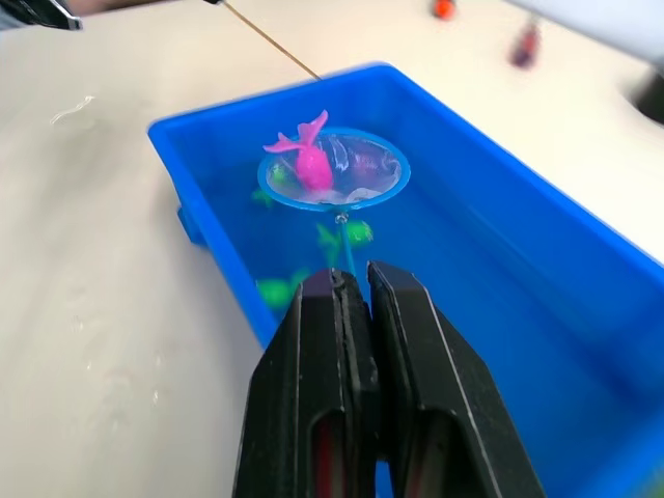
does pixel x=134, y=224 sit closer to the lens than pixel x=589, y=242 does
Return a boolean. false
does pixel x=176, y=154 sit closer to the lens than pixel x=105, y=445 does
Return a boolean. false
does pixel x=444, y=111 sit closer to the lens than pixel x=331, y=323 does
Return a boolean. false
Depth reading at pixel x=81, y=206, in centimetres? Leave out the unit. 31.2
